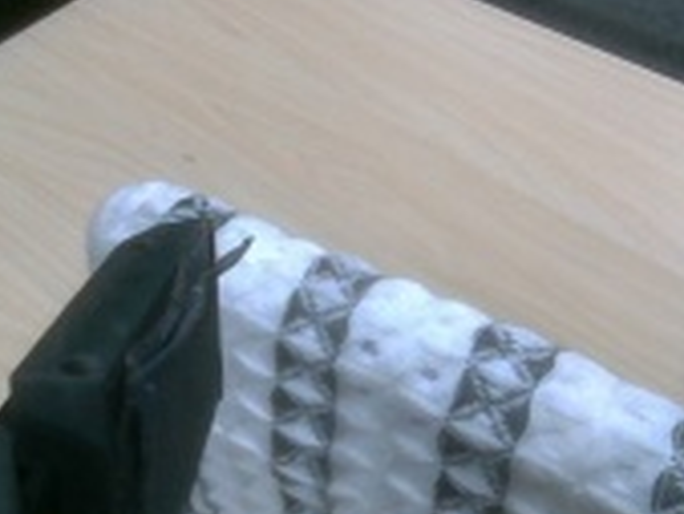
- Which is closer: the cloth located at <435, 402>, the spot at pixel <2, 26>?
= cloth located at <435, 402>
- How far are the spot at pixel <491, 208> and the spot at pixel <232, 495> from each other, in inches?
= 10
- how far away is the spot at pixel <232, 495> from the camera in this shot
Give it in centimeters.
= 20
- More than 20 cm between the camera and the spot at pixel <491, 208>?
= Yes.
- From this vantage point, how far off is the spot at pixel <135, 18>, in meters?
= 0.57
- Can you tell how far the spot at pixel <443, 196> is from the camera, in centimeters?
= 44
